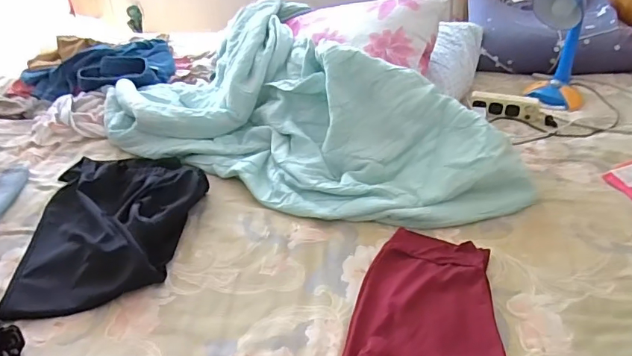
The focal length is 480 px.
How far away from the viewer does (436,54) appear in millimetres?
1296

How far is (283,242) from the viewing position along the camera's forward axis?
33.68 inches

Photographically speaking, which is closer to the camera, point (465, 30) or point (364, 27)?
point (364, 27)

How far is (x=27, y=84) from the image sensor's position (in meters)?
1.455

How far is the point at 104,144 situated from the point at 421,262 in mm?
857

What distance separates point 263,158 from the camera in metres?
1.035

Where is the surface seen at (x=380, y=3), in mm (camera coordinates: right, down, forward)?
(172, -462, 1247)

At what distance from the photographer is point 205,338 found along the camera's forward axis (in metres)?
0.701

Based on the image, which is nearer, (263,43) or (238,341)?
(238,341)

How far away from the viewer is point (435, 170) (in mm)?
958

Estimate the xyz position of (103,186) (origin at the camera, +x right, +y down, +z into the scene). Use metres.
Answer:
(-0.425, 0.018, 0.962)

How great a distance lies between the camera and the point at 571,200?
0.950m

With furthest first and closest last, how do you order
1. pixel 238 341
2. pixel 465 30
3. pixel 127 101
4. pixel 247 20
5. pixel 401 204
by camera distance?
1. pixel 465 30
2. pixel 247 20
3. pixel 127 101
4. pixel 401 204
5. pixel 238 341

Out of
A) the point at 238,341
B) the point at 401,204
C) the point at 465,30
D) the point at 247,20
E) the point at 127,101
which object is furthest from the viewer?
the point at 465,30

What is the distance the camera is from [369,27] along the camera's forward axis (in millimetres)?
1186

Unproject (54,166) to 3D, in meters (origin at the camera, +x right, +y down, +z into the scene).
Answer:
(-0.603, -0.028, 1.112)

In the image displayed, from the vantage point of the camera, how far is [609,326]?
2.303ft

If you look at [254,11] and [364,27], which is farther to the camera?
[254,11]

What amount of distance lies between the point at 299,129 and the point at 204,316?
1.524ft

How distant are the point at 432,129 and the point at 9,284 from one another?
811 mm

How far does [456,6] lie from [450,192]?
1.687 m

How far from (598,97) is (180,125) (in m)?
1.142

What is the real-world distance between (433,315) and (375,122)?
1.388 ft
